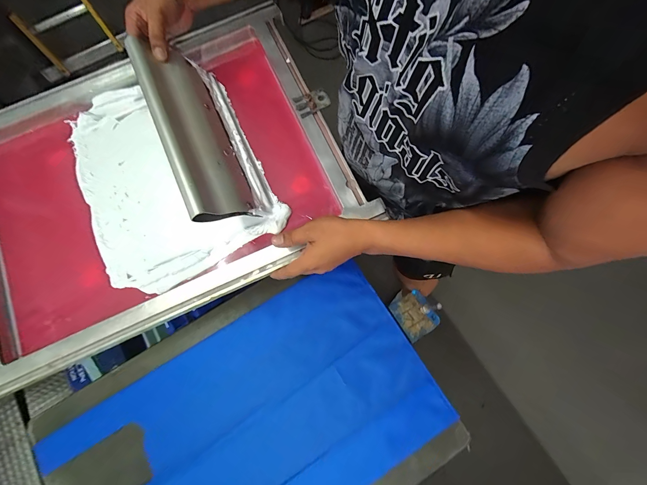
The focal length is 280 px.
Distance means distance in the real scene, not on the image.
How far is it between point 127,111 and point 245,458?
64.3 centimetres

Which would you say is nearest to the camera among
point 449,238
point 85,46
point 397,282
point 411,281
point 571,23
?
point 571,23

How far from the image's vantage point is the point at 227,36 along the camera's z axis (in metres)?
0.53

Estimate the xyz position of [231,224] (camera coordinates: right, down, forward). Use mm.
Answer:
(-153, -31, 472)

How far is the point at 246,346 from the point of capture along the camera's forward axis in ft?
1.62

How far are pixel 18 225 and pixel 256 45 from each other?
22.28 inches

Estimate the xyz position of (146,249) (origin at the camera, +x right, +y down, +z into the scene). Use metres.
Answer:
(-0.295, 0.011, 0.473)

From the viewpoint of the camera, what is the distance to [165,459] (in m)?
0.44

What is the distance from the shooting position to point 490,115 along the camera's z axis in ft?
0.65

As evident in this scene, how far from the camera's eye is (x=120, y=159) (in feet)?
1.67

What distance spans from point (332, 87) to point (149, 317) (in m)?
1.80

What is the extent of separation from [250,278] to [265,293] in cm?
9.6

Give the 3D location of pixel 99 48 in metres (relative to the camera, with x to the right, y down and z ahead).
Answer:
(-1.374, -1.190, 1.734)

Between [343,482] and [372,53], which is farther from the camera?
[343,482]

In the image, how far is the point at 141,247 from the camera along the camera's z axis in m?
0.47

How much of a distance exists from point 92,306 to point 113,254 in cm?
8.8

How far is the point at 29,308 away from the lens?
0.46 m

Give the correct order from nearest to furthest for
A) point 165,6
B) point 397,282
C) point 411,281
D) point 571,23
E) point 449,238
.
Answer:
point 571,23 → point 449,238 → point 165,6 → point 411,281 → point 397,282

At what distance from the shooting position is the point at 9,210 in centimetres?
52.8

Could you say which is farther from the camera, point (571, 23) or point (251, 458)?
point (251, 458)

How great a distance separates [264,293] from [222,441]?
24.0 centimetres

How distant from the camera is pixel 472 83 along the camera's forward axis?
0.19 metres
